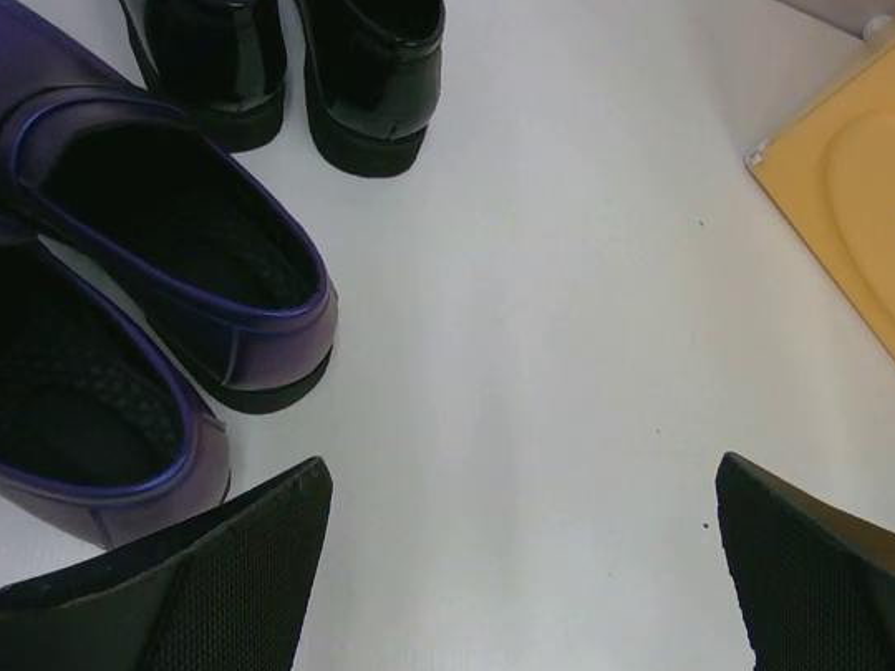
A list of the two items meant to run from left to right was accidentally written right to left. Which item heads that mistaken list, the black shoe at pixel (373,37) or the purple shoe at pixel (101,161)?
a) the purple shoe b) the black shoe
b) the black shoe
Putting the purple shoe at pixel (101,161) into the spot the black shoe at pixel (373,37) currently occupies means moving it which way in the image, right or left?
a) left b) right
b) right
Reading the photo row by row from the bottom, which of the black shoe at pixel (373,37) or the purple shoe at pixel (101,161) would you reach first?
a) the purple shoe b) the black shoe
a) the purple shoe
